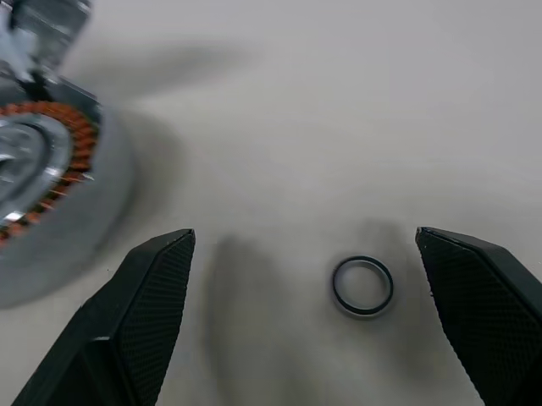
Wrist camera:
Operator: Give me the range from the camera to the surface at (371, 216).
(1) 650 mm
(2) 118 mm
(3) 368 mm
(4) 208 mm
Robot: 2
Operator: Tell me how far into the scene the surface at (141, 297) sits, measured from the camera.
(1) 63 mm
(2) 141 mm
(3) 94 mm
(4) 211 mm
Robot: 1
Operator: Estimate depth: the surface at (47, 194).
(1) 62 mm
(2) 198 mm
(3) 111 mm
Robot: 3
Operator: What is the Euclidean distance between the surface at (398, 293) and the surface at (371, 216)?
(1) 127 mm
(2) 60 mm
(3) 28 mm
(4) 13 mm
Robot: 3
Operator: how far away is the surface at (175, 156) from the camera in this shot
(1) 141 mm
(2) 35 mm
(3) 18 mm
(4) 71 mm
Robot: 1
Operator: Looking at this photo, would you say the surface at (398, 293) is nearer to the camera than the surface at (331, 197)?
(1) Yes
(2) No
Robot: 1
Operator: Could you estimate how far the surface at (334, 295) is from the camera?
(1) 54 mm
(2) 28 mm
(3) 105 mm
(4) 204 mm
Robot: 3
